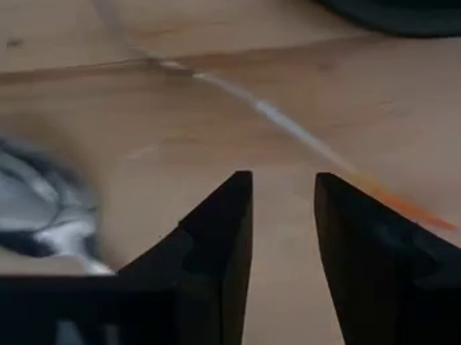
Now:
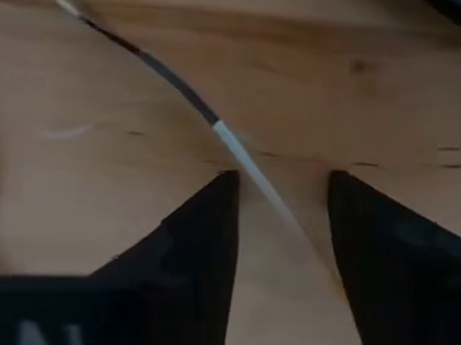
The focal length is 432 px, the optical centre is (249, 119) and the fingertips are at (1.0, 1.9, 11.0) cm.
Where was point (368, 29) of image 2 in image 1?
[322, 43]
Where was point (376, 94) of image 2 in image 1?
[335, 82]
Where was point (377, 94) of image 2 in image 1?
[336, 82]
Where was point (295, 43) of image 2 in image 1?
[280, 61]
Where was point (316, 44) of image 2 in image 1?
[293, 59]
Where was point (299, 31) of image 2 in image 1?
[281, 54]
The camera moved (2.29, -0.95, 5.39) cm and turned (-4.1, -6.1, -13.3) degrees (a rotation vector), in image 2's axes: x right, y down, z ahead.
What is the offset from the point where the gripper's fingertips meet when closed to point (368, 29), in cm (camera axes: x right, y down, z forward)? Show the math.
In image 1: (322, 43)
Lens distortion: small
Without the rotation = (322, 43) rotated by (4.1, 6.1, 13.3) degrees = (391, 34)
Parallax in x = 391 − 368 = 23 px
Pixels from centre = 391 − 249 = 142 px
Depth = (focal length × move right − pixels from centre × move ahead) / parallax = (432 × 2.29 − 142 × 5.39) / 23 = (989.28 − 765.38) / 23 = 223.9 / 23 = 9.7 cm
Right of the camera = (x − centre x) × depth / focal length = (368 − 249) × 9.7 / 432 = 2.7 cm
Down from the camera = (y − centre y) × depth / focal length = (29 − 119) × 9.7 / 432 = -2.0 cm
From the fingertips = (right, down, depth) − fingertips = (2.7, -2.0, 9.7) − (1.0, 1.9, 11.0) = (1.7, -3.9, -1.3) cm
Between the fingers? no
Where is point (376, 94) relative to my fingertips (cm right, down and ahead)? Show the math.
In image 1: (335, 82)
Lens distortion: small
Without the rotation = (335, 82) rotated by (4.1, 6.1, 13.3) degrees = (395, 76)
Parallax in x = 395 − 376 = 19 px
Pixels from centre = 395 − 249 = 146 px
Depth = (focal length × move right − pixels from centre × move ahead) / parallax = (432 × 2.29 − 146 × 5.39) / 19 = (989.28 − 786.94) / 19 = 202.34 / 19 = 10.6 cm
Right of the camera = (x − centre x) × depth / focal length = (376 − 249) × 10.6 / 432 = 3.1 cm
Down from the camera = (y − centre y) × depth / focal length = (94 − 119) × 10.6 / 432 = -0.6 cm
From the fingertips = (right, down, depth) − fingertips = (3.1, -0.6, 10.6) − (1.0, 1.9, 11.0) = (2.1, -2.5, -0.4) cm
Between the fingers? no
